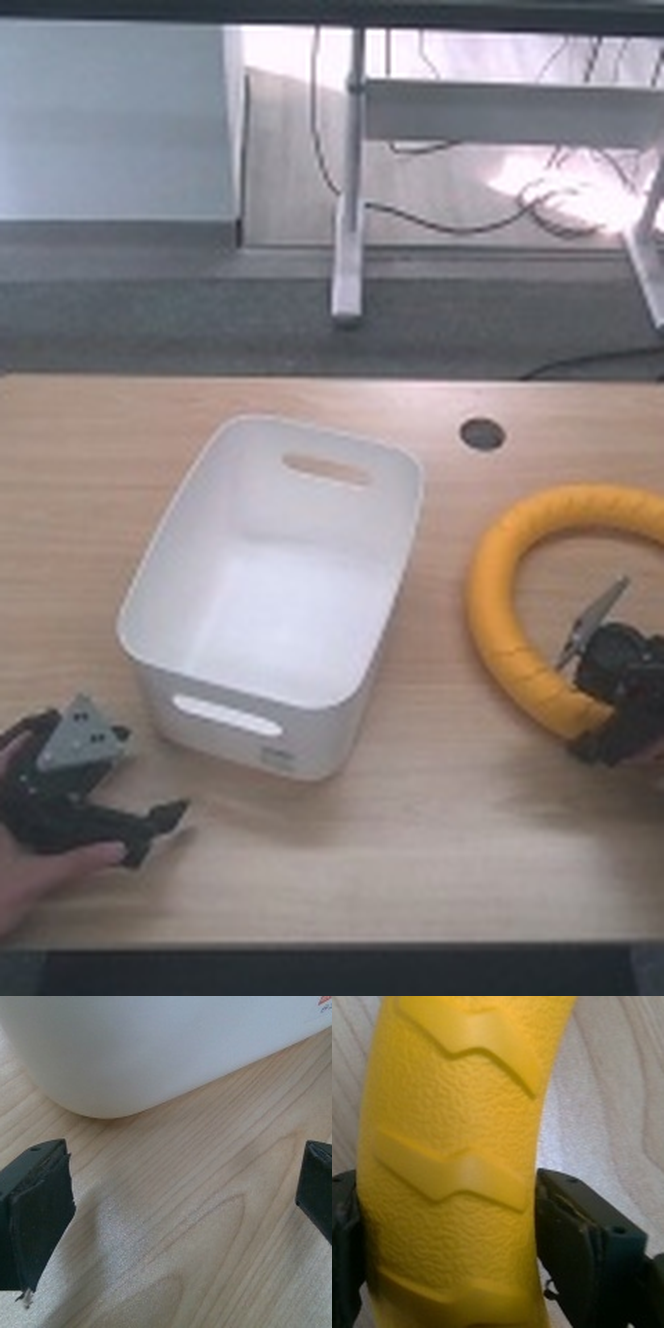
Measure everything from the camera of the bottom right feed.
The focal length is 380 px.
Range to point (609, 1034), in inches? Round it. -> about 5 inches
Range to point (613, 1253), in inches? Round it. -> about 3 inches
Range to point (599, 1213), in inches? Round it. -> about 3 inches
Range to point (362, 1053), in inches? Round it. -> about 4 inches
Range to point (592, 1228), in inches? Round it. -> about 3 inches
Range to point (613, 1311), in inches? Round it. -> about 3 inches
